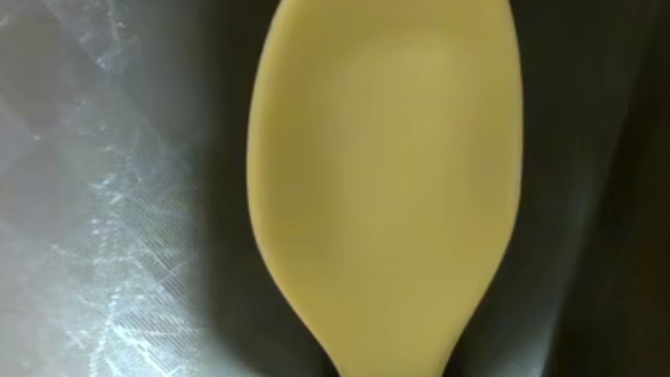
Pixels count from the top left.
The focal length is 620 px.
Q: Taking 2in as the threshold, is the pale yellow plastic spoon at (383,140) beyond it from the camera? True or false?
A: True
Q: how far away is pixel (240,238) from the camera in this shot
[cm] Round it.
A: Looking through the camera, pixel (240,238) is about 9cm away.
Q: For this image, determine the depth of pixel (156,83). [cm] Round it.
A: Pixel (156,83) sits 8cm from the camera.
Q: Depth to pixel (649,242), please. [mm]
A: Pixel (649,242) is at a depth of 85mm.
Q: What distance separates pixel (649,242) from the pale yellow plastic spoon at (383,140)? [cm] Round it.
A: The straight-line distance between pixel (649,242) and the pale yellow plastic spoon at (383,140) is 4cm.
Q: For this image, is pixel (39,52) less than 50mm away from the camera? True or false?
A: False
